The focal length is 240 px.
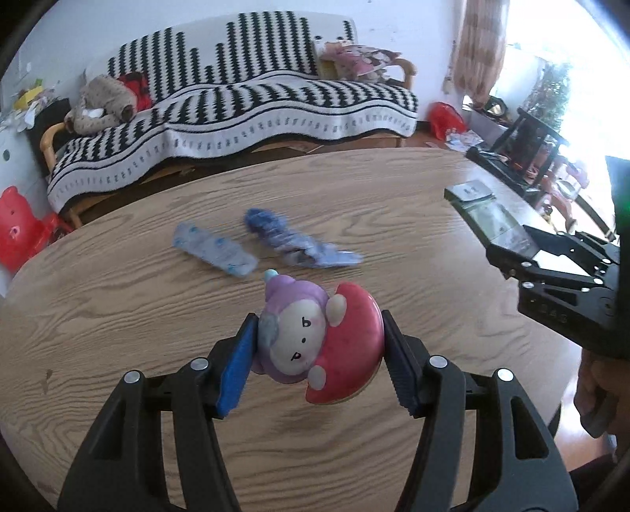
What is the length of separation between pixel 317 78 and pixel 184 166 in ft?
2.966

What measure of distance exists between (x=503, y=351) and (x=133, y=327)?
1.271 feet

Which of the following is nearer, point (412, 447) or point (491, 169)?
point (412, 447)

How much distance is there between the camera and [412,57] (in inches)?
53.78

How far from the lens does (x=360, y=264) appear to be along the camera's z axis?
0.257 m

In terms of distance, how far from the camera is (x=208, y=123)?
2.187ft

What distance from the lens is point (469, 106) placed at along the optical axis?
6.091 feet

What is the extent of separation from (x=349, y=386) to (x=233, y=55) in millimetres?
1424

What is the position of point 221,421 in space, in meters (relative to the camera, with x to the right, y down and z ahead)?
(-0.075, 0.131, 0.146)

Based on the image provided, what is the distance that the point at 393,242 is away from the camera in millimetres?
282

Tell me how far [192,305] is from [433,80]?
7.952ft

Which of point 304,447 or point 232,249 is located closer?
point 304,447

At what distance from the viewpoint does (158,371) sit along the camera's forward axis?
0.166 m

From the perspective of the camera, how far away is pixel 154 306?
0.209 metres

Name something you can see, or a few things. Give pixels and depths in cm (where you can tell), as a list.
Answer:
- black-and-white striped blanket (236,114): 69.1 cm
- crumpled blue wrapper (295,240): 23.7 cm
- red plastic stool (19,232)
- wooden table (117,307): 20.2 cm
- small figurine (315,342): 10.2 cm
- plush toy (102,102)

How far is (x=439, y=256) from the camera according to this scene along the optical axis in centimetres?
26.9

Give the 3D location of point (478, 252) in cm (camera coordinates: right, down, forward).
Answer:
(22.0, -0.3, 27.6)
